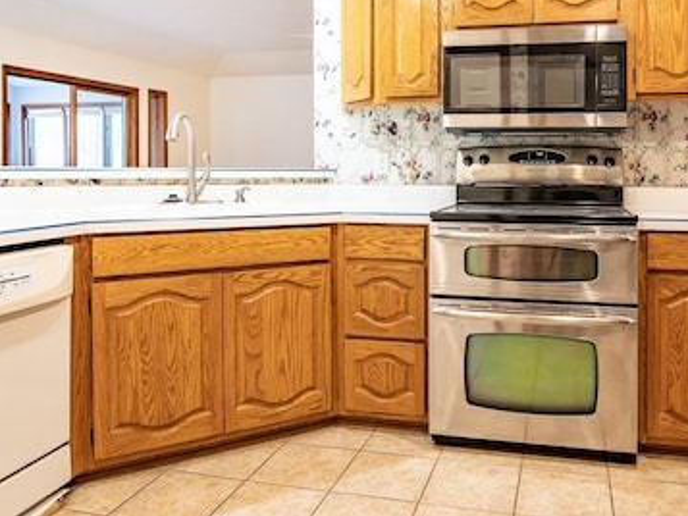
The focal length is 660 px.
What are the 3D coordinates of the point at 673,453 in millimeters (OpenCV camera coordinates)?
(1180, 694, 2457)

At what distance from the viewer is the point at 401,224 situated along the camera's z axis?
2562mm

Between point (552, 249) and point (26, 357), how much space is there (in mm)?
1725

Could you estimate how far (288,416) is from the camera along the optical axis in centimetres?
256

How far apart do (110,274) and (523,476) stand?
1.51m

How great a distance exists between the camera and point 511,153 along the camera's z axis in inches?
113

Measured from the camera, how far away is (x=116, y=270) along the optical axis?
214 centimetres

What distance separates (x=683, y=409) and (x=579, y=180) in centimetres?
98

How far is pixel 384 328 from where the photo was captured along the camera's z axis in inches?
103

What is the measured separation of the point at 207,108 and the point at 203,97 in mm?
157

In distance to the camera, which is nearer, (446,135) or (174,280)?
(174,280)

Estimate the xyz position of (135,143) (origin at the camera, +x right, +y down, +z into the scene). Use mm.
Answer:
(-2216, -1228, 6984)

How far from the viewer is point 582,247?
92.1 inches

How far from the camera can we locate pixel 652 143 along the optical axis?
287 centimetres

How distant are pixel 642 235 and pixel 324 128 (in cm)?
155

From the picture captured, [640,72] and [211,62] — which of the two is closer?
[640,72]

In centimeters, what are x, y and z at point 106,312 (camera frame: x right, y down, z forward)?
(-76, 17, 214)

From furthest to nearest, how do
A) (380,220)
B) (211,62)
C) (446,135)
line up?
(211,62)
(446,135)
(380,220)

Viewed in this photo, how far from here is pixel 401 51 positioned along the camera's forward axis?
2.80 meters

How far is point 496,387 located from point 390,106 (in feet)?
4.49

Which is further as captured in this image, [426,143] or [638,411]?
[426,143]

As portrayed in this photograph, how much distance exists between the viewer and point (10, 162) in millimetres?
5761

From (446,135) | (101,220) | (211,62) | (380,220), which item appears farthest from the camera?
(211,62)
